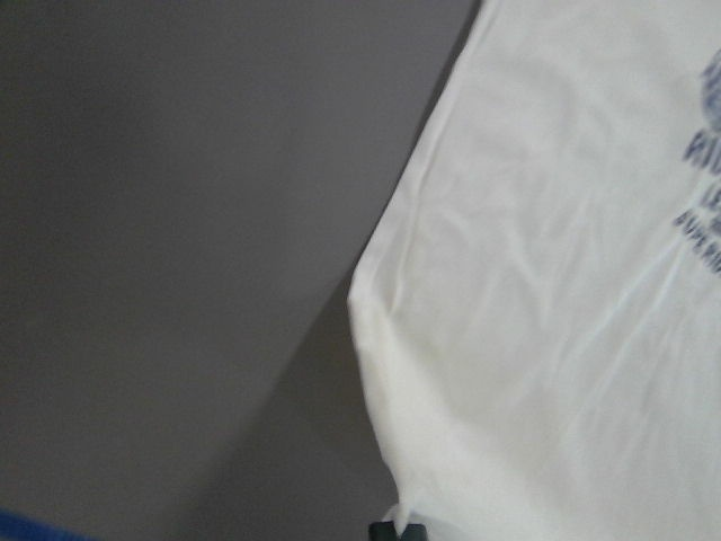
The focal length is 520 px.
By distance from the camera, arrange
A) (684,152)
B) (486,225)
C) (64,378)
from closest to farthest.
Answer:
(64,378) < (486,225) < (684,152)

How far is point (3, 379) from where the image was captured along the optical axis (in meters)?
0.22

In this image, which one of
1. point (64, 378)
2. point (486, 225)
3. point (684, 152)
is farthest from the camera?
point (684, 152)

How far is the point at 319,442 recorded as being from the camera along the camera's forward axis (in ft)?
0.80

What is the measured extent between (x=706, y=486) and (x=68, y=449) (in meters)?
0.33

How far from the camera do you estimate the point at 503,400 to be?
0.26 meters

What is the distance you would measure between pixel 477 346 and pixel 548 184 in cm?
8.7

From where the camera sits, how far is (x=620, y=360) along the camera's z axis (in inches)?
10.85

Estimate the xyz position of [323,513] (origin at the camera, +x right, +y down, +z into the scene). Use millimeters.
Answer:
(-17, 112, 244)

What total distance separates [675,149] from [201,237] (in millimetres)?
245

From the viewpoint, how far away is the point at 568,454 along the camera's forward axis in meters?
0.27

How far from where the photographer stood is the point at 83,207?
0.716 feet

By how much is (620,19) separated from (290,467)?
273 mm

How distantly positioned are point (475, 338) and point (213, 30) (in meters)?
0.18

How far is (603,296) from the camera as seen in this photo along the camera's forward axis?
10.64 inches

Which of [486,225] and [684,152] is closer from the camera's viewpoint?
[486,225]

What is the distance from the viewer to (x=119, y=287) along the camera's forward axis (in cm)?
22.3

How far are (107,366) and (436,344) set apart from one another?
147mm

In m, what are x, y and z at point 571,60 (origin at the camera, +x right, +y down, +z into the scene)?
(0.105, -0.106, 0.260)

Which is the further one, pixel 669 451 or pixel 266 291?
pixel 669 451

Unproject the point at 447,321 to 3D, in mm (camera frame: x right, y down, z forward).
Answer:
(41, 23, 251)

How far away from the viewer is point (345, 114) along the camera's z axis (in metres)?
0.24

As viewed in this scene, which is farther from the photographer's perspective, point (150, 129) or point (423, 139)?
point (423, 139)
